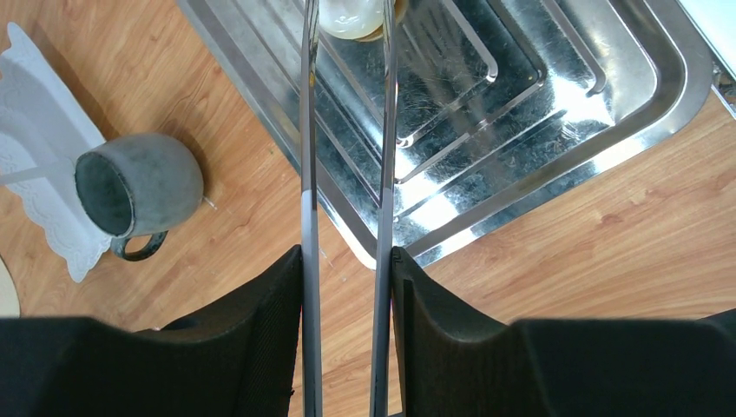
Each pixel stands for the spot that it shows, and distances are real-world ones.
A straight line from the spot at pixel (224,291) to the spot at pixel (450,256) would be 10.9 in long.
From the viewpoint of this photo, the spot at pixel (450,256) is 11.8 in away.
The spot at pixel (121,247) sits 14.1 in from the camera.
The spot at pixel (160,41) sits 14.1 in from the camera.
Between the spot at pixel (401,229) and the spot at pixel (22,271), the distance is 29.0 in.
